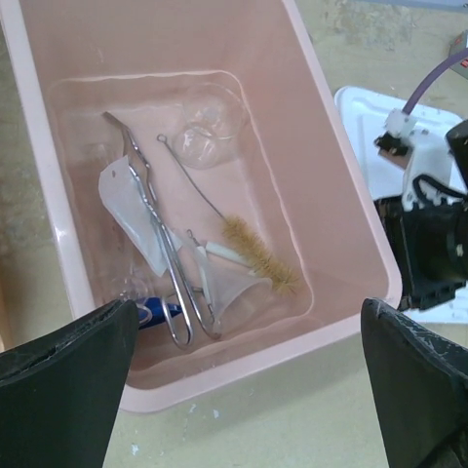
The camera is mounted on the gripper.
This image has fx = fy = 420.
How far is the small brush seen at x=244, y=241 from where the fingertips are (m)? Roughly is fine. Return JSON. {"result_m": 0.25}
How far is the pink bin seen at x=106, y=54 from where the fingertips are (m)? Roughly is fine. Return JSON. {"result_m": 0.30}
